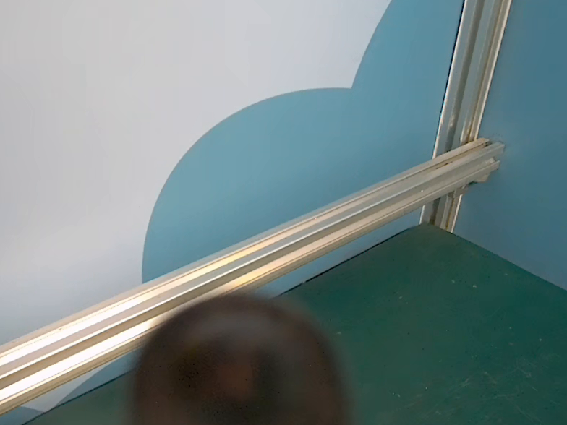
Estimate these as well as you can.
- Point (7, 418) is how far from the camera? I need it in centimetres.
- 34.3 centimeters
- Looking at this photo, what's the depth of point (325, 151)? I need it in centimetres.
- 49.1 centimeters
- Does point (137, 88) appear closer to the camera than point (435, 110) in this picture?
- yes
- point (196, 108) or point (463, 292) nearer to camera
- point (196, 108)
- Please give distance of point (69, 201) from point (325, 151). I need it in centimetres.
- 25.1 centimeters
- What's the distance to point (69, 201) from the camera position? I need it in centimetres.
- 34.1 centimeters
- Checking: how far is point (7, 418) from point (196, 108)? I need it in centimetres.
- 26.6 centimeters
